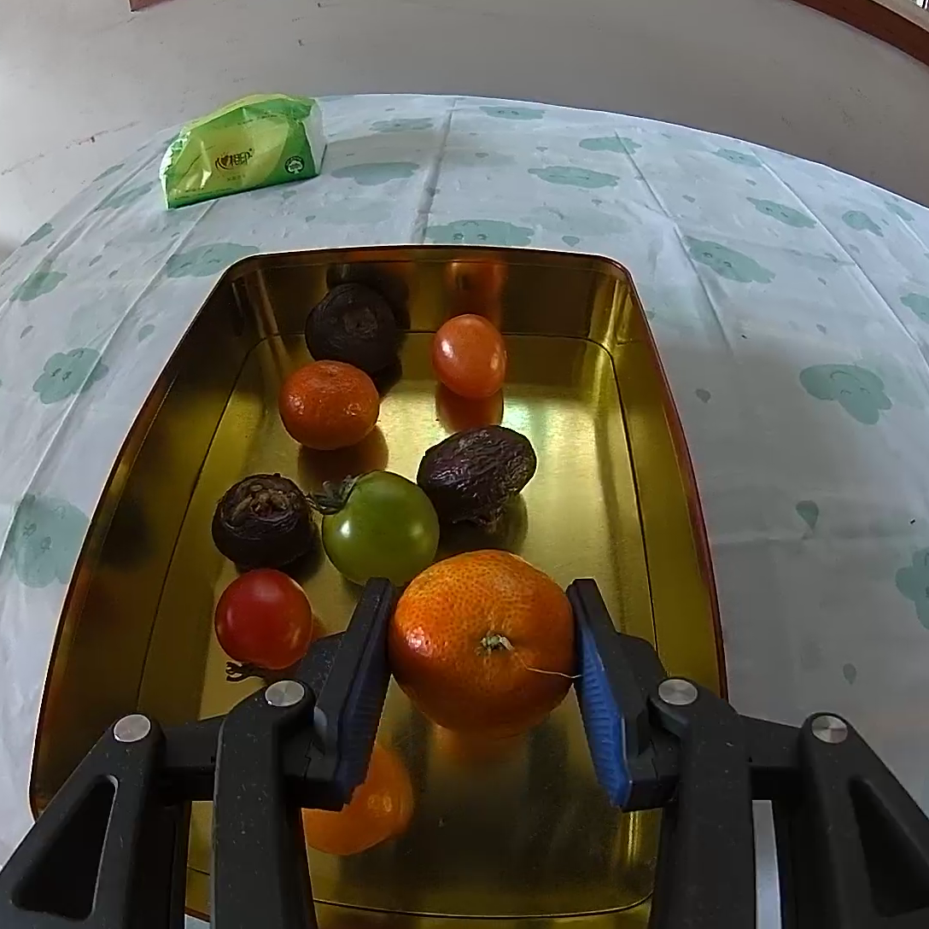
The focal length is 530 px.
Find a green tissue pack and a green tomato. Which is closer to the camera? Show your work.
Green tissue pack: pixel (251, 143), depth ≈ 33.0 cm
Green tomato: pixel (383, 532), depth ≈ 15.2 cm
Compare the depths: 15.2 < 33.0
Closer to the camera: green tomato
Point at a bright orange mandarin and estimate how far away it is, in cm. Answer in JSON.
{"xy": [483, 644], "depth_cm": 9.1}
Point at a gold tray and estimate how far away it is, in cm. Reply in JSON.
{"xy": [517, 863], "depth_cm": 11.8}
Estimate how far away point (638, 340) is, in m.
0.190
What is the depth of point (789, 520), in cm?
18.8
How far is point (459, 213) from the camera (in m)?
0.322
